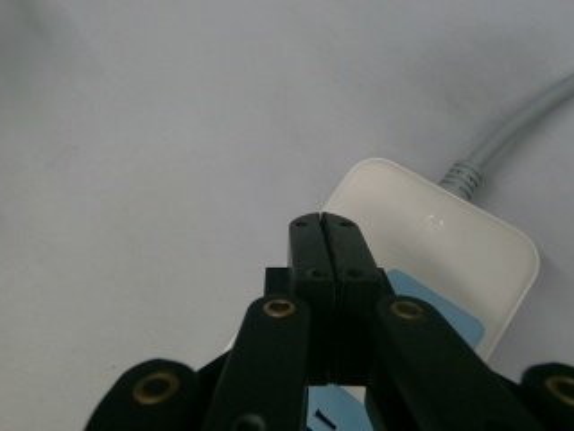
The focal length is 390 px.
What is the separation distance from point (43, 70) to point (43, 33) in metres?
0.03

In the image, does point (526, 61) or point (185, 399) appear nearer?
point (185, 399)

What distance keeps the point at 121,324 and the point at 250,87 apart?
0.424ft

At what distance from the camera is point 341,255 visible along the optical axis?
0.08 meters

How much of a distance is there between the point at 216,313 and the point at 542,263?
0.13 metres

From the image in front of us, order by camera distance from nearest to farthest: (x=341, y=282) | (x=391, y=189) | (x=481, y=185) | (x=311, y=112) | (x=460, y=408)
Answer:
1. (x=460, y=408)
2. (x=341, y=282)
3. (x=391, y=189)
4. (x=481, y=185)
5. (x=311, y=112)

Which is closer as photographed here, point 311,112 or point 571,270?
point 571,270

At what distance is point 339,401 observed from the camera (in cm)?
11.9

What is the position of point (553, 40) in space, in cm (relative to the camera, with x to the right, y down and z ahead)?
(11.6, -7.6, 17.1)

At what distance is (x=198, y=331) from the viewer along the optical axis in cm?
16.7

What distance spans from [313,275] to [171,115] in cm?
15.7

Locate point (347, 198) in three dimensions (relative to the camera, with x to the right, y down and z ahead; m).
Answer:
(0.021, -0.006, 0.141)

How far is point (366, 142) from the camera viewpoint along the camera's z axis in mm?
175

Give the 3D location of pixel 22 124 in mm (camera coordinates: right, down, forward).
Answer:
(-154, -53, 221)

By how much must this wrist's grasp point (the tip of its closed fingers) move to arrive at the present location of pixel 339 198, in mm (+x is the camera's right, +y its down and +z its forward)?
(12, -13, 29)

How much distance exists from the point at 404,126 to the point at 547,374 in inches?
5.33

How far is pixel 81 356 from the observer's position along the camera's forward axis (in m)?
0.17

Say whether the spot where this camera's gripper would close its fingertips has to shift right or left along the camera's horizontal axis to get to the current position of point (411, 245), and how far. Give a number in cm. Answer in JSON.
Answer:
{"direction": "right", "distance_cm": 3.5}

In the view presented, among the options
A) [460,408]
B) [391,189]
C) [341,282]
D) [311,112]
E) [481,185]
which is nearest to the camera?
[460,408]

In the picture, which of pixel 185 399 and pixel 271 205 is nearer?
pixel 185 399

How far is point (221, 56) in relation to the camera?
206 millimetres

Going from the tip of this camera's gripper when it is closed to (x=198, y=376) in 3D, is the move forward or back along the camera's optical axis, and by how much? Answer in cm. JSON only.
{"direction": "back", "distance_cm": 5.5}

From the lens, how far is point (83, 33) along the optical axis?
0.762ft

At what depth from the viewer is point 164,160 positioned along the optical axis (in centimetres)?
19.5

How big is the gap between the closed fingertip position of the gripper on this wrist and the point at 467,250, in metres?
0.05

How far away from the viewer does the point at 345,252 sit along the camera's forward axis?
8.1cm

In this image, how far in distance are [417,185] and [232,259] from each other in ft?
0.28
